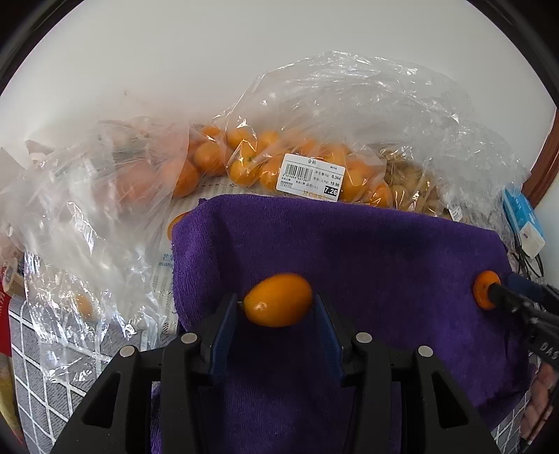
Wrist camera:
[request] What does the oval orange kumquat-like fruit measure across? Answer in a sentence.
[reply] The oval orange kumquat-like fruit is approximately 2.7 centimetres in width.
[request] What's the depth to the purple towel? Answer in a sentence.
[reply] The purple towel lies at roughly 16.3 centimetres from the camera.
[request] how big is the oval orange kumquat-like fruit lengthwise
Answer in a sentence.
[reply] The overall length of the oval orange kumquat-like fruit works out to 3.8 centimetres.
